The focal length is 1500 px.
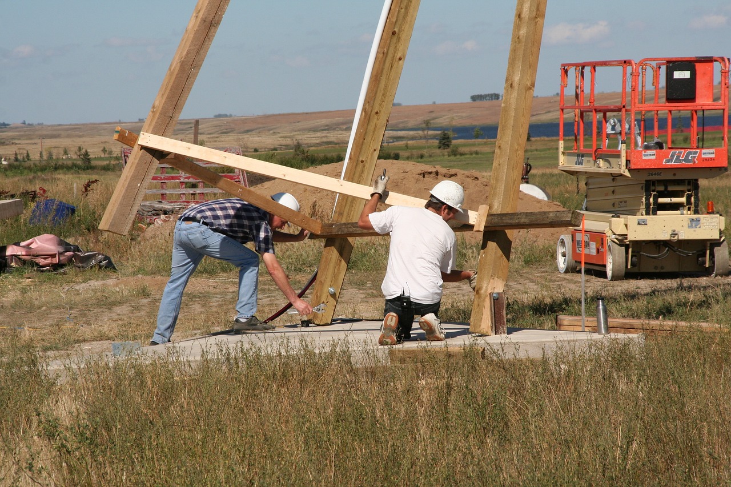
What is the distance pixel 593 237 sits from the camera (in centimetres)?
2372

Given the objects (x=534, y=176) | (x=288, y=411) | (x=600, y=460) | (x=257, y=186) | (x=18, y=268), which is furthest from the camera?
(x=534, y=176)

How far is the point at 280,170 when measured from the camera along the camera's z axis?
12.8m

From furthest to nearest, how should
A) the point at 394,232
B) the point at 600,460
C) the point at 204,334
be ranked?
1. the point at 204,334
2. the point at 394,232
3. the point at 600,460

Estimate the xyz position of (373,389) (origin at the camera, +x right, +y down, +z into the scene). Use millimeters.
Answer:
(51, 971, 9945)

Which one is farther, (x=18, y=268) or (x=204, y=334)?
(x=18, y=268)

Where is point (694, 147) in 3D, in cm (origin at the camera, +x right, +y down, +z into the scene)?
(483, -141, 2198)

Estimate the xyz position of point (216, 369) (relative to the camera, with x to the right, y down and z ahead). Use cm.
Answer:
(-106, 89, 1059)

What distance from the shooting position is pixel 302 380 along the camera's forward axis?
34.6 feet

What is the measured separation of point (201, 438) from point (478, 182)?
29.9 meters

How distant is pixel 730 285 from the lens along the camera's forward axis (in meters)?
21.2

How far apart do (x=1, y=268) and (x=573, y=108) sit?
1036cm

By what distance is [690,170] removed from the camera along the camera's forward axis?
21.7 metres

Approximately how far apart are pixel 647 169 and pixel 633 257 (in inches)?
70.9

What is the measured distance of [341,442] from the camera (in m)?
8.33

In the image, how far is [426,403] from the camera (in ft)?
31.4

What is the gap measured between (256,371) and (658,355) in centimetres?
299

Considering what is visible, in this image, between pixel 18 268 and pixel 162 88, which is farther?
pixel 18 268

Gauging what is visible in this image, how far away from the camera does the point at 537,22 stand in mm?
12008

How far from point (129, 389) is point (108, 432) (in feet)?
3.70

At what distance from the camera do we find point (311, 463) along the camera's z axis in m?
7.65

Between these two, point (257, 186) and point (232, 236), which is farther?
point (257, 186)

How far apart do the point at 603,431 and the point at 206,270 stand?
732 inches
